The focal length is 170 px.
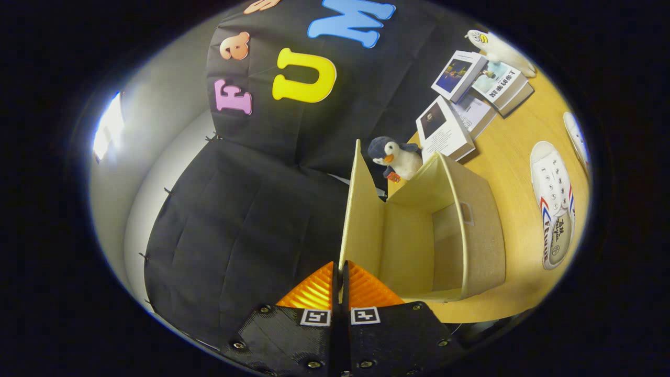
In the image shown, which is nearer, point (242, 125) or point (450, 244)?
point (450, 244)

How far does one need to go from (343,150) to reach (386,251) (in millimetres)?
826

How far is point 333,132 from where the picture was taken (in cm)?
90.1

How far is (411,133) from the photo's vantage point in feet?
2.541

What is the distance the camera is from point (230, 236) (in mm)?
782

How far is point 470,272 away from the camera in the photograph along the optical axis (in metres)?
0.127

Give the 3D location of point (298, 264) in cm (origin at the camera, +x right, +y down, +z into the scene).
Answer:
(-22.8, 43.0, 84.8)

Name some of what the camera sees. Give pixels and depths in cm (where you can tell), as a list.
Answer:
- worktop (510, 141)
- raised lid (361, 209)
- storage box (479, 246): 15.4 cm

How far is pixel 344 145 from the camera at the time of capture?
97.5 centimetres

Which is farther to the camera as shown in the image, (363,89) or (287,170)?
(287,170)

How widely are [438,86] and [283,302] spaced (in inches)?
25.97

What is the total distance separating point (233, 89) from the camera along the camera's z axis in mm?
667

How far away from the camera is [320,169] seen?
1.226 m

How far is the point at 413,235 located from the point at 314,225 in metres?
0.726

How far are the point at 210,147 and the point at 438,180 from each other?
144.7cm

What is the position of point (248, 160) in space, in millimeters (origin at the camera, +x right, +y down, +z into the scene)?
(-634, -277, 1056)

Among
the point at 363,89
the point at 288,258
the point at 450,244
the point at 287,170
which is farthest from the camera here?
the point at 287,170

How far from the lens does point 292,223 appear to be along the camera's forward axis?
0.959m
